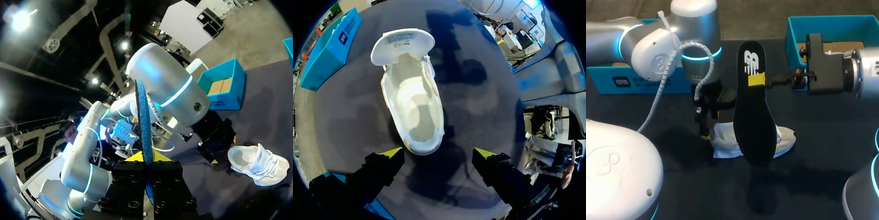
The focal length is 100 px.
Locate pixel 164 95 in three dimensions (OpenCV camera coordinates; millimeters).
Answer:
(35, -27, 193)

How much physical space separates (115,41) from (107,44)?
0.57m

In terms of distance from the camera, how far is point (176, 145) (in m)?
0.77

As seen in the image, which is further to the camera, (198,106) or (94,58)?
(94,58)

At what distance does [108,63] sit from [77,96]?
302.0 centimetres

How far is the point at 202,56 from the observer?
146.01 inches

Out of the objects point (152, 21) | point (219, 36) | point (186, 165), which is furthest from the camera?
point (152, 21)

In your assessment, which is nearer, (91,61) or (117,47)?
(91,61)

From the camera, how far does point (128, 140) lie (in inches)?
124.34

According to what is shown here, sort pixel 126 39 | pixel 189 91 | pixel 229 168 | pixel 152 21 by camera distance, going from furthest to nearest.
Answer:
pixel 126 39 → pixel 152 21 → pixel 229 168 → pixel 189 91

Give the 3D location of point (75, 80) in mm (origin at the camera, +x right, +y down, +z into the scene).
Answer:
(-4171, -1730, 4866)

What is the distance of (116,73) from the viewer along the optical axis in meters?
7.18

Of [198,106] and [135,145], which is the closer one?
[198,106]

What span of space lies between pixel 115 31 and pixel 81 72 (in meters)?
3.11

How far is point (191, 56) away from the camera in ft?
17.27

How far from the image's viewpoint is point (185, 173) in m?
0.49

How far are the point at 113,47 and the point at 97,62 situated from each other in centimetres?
138.9

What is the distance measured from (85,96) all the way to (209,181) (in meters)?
7.75

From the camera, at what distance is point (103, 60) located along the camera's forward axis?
5.75m

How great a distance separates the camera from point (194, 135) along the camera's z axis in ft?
2.15

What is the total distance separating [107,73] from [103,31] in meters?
3.10

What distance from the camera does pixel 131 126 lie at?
10.071ft

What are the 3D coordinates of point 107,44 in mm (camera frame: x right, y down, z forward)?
(-2364, -3915, 5012)
